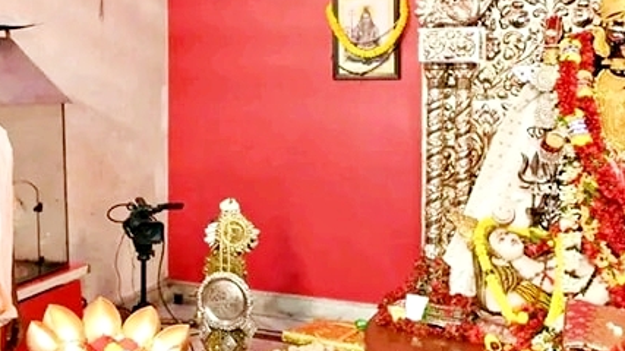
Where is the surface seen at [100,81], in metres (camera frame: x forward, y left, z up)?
(5.14, 1.46, 0.65)

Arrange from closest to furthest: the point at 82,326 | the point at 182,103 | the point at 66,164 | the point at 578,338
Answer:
1. the point at 82,326
2. the point at 578,338
3. the point at 66,164
4. the point at 182,103

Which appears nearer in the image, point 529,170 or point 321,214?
point 529,170

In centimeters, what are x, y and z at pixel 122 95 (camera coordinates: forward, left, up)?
(538, 137, 57)

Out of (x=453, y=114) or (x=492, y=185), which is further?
(x=453, y=114)

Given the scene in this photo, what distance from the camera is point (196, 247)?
5908 mm

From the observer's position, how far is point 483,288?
341 centimetres

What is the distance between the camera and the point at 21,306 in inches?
132

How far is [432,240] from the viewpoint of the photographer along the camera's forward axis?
4996mm

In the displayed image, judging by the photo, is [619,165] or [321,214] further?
[321,214]

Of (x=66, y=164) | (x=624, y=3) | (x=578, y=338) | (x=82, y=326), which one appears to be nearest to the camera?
(x=82, y=326)

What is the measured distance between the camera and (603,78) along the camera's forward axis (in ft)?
11.9

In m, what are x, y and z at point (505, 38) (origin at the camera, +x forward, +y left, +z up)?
(4.79, -1.15, 0.83)

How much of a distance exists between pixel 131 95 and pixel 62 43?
0.81 m

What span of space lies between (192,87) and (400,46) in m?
1.65

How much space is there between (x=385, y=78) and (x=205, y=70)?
1.41 m

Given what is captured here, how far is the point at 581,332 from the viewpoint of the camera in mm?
2954

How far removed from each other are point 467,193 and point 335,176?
37.4 inches

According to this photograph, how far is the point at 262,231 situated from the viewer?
18.7 ft

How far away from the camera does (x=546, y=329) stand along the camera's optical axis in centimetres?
312

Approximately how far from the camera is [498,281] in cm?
330

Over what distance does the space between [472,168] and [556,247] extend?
1.52 m

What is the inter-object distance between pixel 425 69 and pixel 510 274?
6.26 feet
